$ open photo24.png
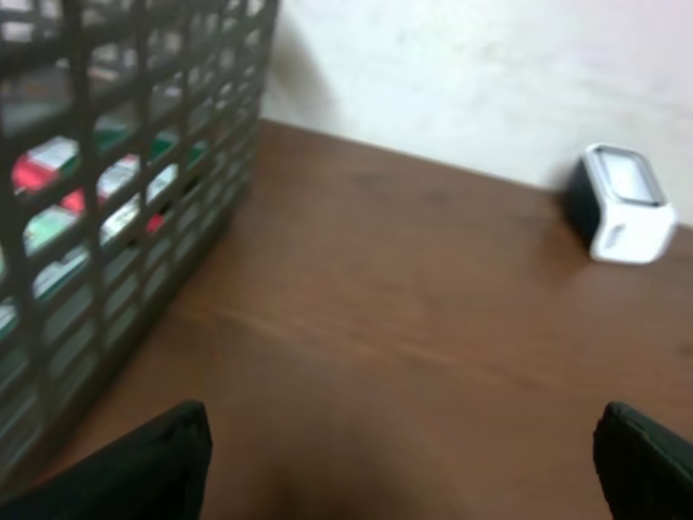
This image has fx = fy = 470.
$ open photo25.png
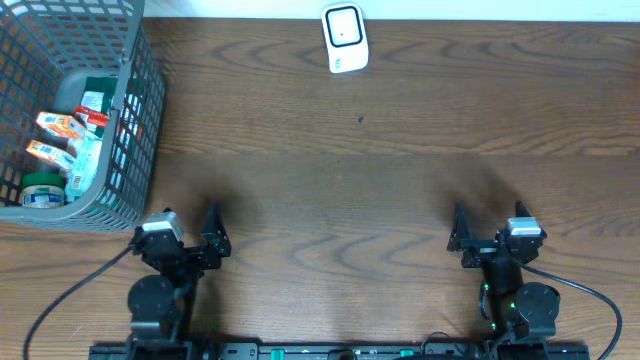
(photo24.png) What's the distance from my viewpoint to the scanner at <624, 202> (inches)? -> Around 19.3 inches
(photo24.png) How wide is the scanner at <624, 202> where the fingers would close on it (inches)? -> Around 4.1 inches
